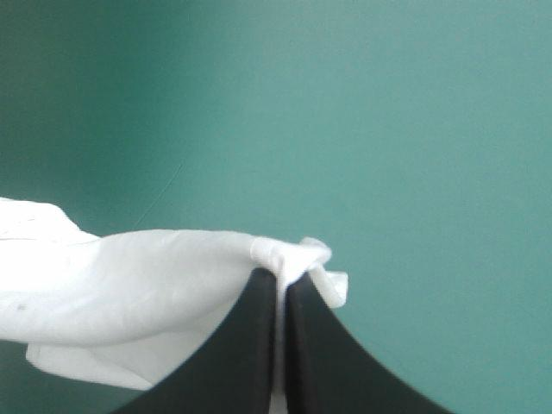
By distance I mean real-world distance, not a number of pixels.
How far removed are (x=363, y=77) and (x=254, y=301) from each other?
262mm

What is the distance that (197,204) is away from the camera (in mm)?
293

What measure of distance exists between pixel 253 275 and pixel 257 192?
0.19 metres

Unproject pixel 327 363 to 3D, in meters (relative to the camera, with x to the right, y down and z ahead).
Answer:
(0.009, 0.030, 0.074)

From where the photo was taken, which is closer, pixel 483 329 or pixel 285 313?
pixel 285 313

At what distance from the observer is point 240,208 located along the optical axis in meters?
0.29

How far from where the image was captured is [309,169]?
304 mm

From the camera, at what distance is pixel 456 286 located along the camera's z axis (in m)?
0.29

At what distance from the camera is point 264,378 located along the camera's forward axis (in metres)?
0.07

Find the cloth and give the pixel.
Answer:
(165, 279)

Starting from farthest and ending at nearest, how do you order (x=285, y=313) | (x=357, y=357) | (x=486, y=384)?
1. (x=486, y=384)
2. (x=285, y=313)
3. (x=357, y=357)

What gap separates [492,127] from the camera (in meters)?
0.32

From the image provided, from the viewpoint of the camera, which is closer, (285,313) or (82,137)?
(285,313)

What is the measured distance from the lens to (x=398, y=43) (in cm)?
33.3

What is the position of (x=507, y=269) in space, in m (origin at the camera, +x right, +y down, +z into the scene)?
(0.158, 0.057, 0.294)

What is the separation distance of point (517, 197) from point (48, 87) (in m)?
0.34

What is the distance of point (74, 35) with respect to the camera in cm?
32.0

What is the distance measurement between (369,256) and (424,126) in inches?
4.20
